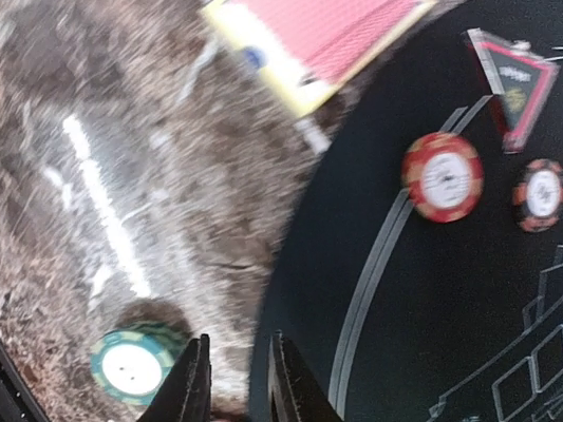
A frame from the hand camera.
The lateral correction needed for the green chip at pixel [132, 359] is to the left.
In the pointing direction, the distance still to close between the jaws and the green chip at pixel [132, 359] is 2.5cm.
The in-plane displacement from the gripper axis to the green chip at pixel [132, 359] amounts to 4.5cm left and 4.4cm down.
